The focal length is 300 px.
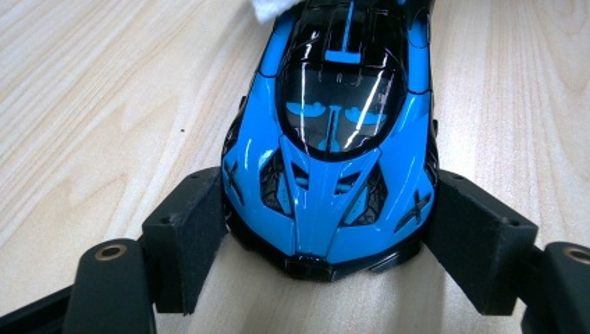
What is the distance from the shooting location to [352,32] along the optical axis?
0.314ft

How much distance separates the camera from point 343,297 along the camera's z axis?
0.096 metres

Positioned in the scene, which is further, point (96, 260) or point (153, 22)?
point (153, 22)

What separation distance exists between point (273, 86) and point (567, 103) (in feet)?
0.404

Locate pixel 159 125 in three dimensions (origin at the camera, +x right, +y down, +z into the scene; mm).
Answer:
(-59, -18, 132)

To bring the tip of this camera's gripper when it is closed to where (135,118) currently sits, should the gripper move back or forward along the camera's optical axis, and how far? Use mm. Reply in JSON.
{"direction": "forward", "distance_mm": 21}

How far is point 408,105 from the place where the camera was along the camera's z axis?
0.323 feet

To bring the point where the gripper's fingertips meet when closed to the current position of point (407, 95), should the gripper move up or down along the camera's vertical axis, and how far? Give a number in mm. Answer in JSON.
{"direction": "up", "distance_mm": 31}

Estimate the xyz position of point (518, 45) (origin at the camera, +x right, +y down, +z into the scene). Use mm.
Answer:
(106, -58, 142)

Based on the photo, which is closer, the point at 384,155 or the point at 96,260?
the point at 96,260

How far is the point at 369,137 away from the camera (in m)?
0.094

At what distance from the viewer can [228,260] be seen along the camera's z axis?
0.339 feet

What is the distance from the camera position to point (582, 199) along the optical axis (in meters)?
0.106

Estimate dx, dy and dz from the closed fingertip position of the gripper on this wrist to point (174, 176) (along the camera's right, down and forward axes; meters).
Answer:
(-0.057, -0.004, 0.006)

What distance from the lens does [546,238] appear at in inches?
3.96

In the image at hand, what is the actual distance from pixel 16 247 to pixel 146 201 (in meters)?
0.048

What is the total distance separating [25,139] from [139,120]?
0.166 feet

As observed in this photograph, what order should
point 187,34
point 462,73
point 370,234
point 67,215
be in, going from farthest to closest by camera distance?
point 187,34 > point 462,73 > point 67,215 > point 370,234

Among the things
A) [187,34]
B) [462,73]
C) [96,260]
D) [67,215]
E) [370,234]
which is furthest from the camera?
[187,34]

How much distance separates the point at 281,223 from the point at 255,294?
0.027 m

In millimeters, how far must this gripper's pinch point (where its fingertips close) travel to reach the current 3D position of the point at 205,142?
52

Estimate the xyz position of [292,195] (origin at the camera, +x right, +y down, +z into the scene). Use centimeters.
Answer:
(-0.1, 0.9, 9.2)

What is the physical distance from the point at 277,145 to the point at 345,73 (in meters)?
0.031

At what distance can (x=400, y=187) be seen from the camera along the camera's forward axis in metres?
0.087

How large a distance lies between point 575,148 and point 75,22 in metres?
0.248

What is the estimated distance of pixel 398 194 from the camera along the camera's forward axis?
0.087m

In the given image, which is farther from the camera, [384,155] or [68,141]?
[68,141]
